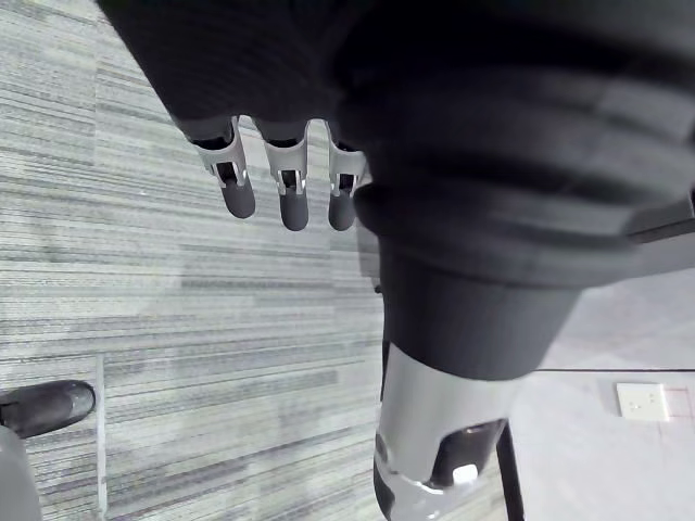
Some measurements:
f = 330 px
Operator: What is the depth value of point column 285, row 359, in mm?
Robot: I'd say 683 millimetres.
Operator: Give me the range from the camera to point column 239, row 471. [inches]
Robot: Roughly 23.6 inches.
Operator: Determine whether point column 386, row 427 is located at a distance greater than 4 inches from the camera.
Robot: no
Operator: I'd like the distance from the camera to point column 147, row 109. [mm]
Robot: Point column 147, row 109 sits about 611 millimetres away.
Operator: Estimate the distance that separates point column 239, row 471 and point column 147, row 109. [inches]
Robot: It's about 27.1 inches.
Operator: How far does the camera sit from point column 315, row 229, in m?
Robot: The depth is 0.779 metres.
